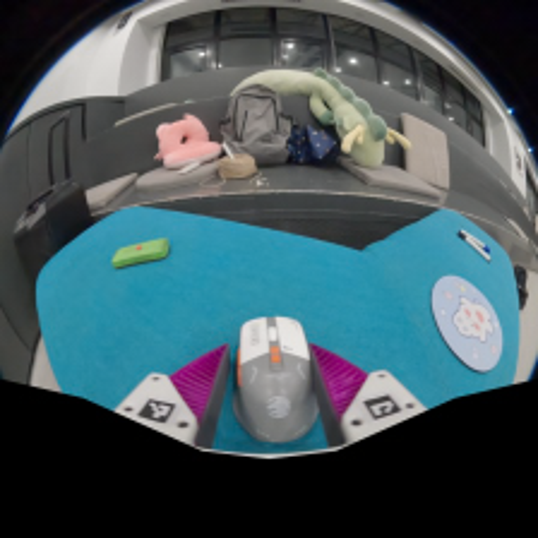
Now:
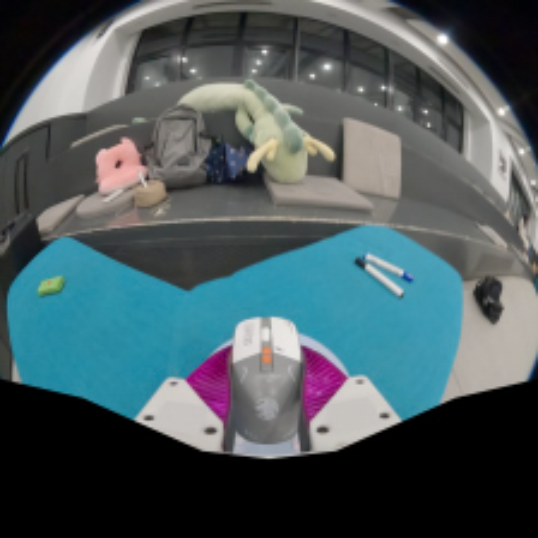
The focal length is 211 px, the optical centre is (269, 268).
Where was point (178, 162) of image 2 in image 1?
[262, 138]
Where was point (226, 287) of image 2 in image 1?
[395, 246]
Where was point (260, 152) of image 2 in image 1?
[352, 135]
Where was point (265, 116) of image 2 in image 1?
[344, 104]
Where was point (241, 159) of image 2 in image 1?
[325, 142]
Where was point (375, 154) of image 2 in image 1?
[429, 147]
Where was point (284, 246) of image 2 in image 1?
[385, 223]
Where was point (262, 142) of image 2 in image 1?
[352, 127]
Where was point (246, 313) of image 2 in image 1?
[424, 267]
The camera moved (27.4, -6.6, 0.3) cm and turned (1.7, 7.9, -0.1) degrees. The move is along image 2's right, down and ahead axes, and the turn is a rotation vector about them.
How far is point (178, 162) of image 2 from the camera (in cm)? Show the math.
In image 1: (262, 138)
Lens distortion: too large to triangulate
Depth ≈ 82.2 cm
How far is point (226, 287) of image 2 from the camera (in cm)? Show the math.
In image 1: (395, 246)
Lens distortion: too large to triangulate
Depth ≈ 38.5 cm
